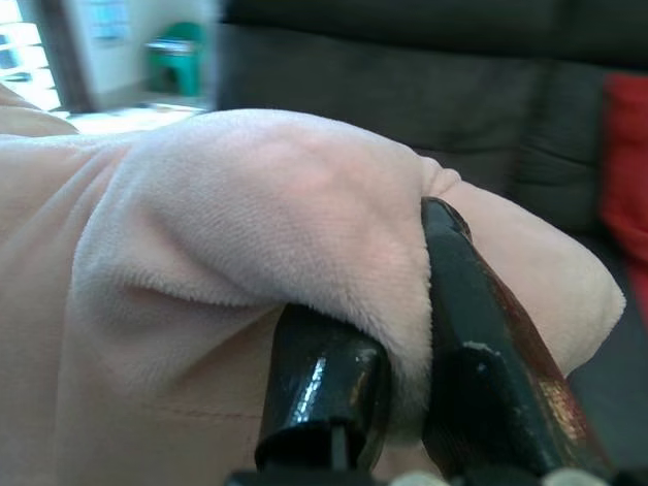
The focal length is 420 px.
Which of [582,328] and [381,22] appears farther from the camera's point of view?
[381,22]

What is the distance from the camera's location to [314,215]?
58 millimetres

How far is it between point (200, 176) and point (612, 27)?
3.232ft

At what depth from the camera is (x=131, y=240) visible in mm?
67

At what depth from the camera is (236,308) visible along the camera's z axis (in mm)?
67

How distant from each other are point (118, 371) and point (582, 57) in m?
0.990

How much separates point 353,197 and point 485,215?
5.6 cm

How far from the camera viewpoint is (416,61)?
2.745 feet

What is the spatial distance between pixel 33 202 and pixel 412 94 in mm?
825

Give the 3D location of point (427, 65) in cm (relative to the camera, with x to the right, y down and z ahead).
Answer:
(21.1, -36.1, 83.6)

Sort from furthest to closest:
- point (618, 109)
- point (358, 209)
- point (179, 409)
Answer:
1. point (618, 109)
2. point (179, 409)
3. point (358, 209)

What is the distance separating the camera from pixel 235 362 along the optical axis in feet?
0.254

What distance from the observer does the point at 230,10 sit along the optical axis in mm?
867

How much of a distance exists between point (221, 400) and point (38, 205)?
75 mm

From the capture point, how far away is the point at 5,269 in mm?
101

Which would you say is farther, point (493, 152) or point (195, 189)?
point (493, 152)

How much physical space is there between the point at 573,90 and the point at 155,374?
3.153ft

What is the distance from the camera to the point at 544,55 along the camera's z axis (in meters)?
0.825

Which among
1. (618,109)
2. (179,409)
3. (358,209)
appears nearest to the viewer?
(358,209)

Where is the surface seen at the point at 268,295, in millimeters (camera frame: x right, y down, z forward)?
(-8, 8, 61)

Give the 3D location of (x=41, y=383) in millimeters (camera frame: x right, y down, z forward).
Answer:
(-65, 33, 97)

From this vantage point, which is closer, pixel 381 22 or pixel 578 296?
pixel 578 296

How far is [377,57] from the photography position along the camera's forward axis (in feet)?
2.761
